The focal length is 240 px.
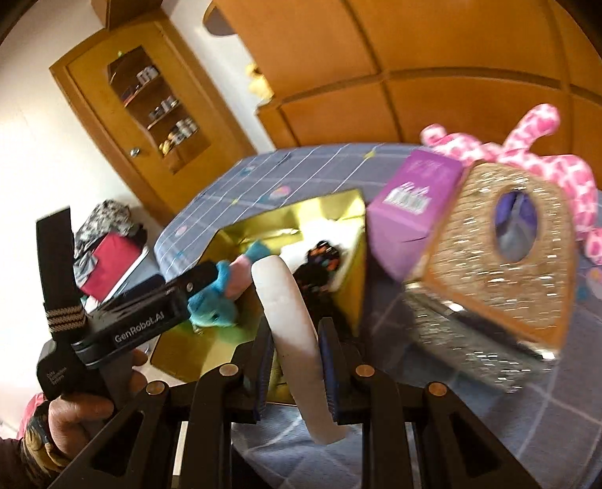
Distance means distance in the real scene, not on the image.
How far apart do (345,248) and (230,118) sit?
6.503 ft

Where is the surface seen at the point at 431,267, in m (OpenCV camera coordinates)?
(0.079, 0.013, 0.132)

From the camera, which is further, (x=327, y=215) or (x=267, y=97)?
(x=267, y=97)

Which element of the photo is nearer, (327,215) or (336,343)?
(336,343)

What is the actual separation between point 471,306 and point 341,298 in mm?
167

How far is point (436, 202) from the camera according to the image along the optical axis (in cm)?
17.9

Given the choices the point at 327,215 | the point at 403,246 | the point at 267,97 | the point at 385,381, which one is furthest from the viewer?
the point at 267,97

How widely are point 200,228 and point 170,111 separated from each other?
1640 mm

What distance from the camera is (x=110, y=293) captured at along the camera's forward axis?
3.787 ft

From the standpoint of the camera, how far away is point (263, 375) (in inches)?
3.05

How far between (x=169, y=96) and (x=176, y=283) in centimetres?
208.4

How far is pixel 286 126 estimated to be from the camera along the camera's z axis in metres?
0.753

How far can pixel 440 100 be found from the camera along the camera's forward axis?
13.92 inches

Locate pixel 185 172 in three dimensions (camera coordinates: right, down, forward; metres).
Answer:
(-0.924, -0.594, 1.740)

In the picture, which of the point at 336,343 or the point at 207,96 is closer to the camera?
the point at 336,343

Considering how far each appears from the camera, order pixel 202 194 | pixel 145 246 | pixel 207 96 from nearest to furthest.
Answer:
1. pixel 202 194
2. pixel 145 246
3. pixel 207 96

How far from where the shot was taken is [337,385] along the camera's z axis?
0.227ft

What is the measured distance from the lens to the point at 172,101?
1541 millimetres

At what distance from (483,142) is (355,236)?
346mm

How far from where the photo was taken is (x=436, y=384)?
62 mm

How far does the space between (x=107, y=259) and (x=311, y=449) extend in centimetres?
151.2

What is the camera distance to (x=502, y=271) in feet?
0.342

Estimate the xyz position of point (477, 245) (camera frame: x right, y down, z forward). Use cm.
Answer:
(11.0, -0.1, 12.2)
